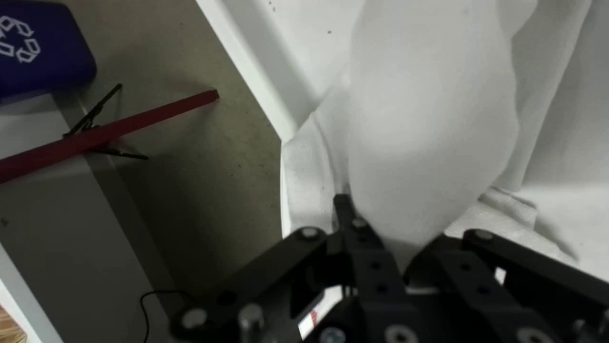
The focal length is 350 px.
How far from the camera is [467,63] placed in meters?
0.110

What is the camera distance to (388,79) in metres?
0.119

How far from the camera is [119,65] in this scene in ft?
4.530

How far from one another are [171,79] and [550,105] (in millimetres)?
1316

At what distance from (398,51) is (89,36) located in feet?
5.348

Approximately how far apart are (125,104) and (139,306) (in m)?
0.985

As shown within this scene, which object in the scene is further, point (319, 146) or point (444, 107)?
point (319, 146)

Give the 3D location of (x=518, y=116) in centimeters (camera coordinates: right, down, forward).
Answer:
(9.5, -2.5, 15.5)

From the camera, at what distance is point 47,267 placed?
142.7 cm

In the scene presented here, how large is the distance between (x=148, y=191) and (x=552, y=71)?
1.703 m

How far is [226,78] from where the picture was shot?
116.0 cm

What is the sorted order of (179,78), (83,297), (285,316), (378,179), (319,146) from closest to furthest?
(285,316), (378,179), (319,146), (179,78), (83,297)

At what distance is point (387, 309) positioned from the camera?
78 mm

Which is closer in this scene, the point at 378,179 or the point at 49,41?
the point at 378,179

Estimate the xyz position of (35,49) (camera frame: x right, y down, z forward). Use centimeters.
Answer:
(-98.0, -44.5, 127.4)

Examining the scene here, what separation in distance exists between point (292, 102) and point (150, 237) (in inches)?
70.92

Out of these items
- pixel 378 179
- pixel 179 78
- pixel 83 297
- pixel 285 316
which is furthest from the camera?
pixel 83 297

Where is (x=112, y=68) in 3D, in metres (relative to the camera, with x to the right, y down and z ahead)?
(-0.777, -0.417, 1.407)

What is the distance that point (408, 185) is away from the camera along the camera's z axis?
0.120 m

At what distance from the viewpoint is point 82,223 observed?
5.060 feet

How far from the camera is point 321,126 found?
17.2 centimetres

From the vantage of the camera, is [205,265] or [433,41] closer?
[433,41]

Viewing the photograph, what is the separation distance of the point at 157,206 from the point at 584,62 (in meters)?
1.707
